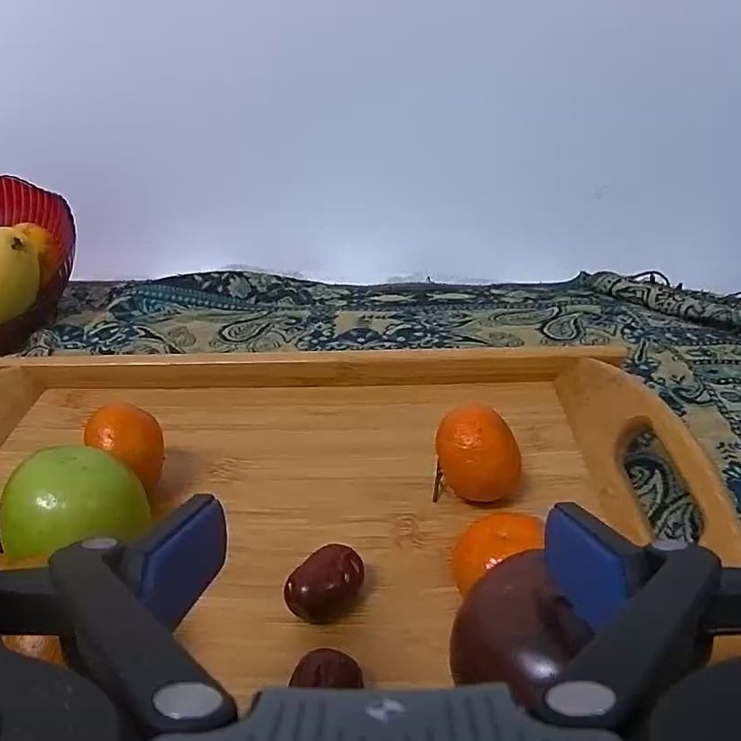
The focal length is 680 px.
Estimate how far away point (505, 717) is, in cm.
5.4
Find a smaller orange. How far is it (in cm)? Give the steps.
Position in the image: (503, 533)
Endpoints: (452, 568), (535, 518)
Size in pixels = √((535 − 452)² + (568 − 518)²) = 97 px
Real size ≈ 3.3 cm
Depth = focal length × real size / size in pixels = 680 × 3.3 / 97 = 23.1 cm
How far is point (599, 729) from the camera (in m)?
0.053
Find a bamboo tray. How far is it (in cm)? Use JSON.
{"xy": [312, 448], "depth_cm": 32.0}
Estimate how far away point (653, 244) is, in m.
0.643
